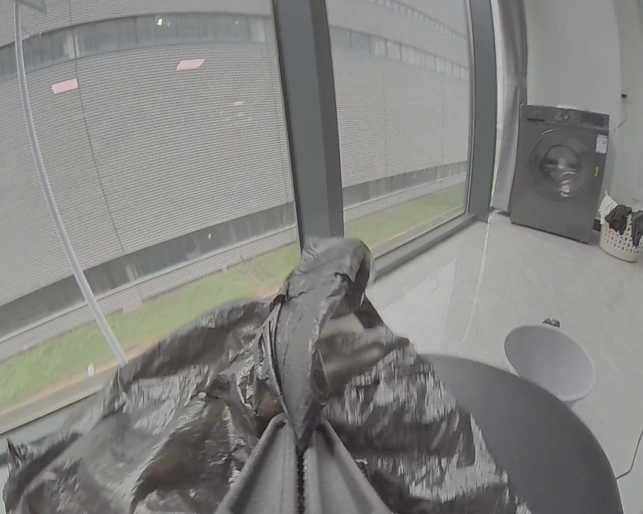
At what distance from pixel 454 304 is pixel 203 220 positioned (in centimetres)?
98.9

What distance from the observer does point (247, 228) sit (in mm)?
915

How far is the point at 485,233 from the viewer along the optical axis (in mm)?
1727

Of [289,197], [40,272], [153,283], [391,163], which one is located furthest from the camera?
[391,163]

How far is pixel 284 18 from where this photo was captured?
26.41 inches

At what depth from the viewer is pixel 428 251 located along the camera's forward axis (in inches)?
59.56

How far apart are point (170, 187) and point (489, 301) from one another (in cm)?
124.8

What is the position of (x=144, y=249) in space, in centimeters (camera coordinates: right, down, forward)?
(-51.5, -2.7, 71.0)

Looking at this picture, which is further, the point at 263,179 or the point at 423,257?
the point at 423,257

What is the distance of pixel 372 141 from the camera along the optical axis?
1.183m

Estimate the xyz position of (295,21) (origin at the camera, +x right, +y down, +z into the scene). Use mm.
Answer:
(-61, -685, 658)

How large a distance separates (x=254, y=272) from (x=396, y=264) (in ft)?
2.440

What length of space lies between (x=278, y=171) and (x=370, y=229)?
611 mm

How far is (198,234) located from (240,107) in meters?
0.414

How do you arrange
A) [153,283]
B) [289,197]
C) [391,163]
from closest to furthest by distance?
[153,283] → [289,197] → [391,163]

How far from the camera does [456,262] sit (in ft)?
4.521

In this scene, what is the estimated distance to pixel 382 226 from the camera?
1.423 meters

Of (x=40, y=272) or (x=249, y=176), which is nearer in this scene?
(x=40, y=272)

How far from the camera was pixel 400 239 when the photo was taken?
1539mm

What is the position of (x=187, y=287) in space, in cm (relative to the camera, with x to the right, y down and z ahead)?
(-43.9, 10.0, 84.2)

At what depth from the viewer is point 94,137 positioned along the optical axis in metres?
0.530

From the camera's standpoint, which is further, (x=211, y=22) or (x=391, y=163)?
(x=391, y=163)

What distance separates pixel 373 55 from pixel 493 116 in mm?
1062
